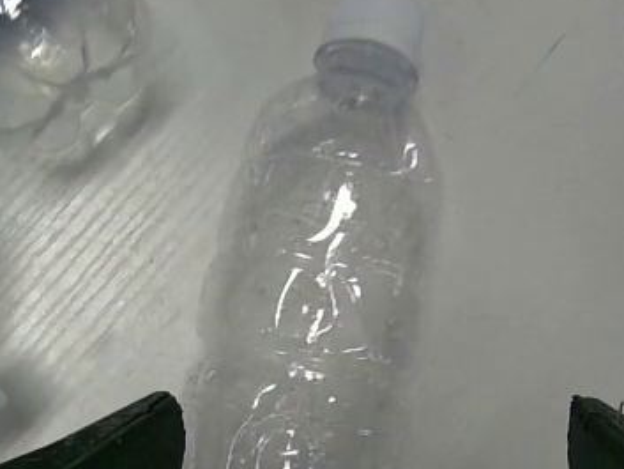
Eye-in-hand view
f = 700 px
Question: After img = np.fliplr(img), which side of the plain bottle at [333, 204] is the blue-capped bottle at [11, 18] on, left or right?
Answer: right

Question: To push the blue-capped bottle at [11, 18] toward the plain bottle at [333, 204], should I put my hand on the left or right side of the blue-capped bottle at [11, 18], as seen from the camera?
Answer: left

